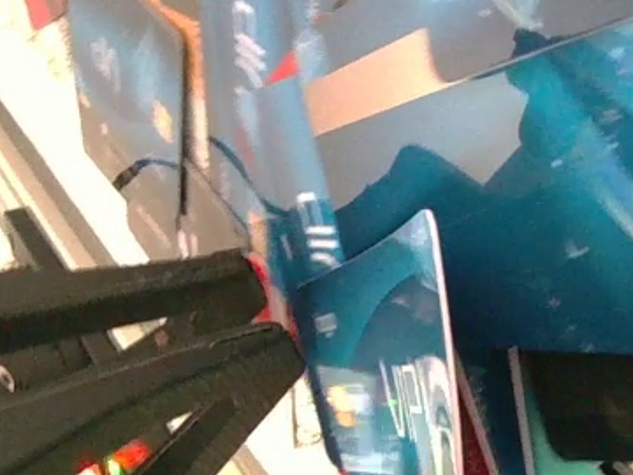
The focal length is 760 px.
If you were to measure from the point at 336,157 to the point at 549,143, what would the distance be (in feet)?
0.17

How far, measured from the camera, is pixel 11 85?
38.2cm

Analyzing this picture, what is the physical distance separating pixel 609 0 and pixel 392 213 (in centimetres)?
5.5

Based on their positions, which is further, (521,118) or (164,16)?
(164,16)

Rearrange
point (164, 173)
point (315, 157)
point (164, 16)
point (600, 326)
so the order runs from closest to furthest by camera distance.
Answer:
point (600, 326)
point (315, 157)
point (164, 16)
point (164, 173)

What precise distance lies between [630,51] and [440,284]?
47 millimetres

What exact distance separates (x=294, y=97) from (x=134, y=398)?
6.1 centimetres

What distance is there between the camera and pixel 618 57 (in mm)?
76

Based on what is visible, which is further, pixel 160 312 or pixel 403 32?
pixel 160 312

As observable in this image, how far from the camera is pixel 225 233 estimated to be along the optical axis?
0.20 m

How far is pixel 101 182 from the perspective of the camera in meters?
0.29

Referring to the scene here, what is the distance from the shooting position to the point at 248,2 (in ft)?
0.50

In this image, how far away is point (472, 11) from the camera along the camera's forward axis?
0.09 meters

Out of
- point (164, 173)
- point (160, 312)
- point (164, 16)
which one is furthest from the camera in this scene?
point (164, 173)

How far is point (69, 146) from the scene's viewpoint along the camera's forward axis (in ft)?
1.06

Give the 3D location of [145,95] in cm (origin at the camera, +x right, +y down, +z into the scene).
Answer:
(-4.6, -3.9, 22.3)

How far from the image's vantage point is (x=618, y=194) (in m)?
0.08

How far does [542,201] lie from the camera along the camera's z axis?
0.300ft

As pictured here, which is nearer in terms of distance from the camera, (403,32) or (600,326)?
(600,326)

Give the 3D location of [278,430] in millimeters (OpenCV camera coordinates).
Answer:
(-10, 54, 213)

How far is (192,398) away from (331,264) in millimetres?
36

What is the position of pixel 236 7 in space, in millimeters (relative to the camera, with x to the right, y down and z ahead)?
(-15, -46, 158)

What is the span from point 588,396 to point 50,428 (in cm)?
8.7
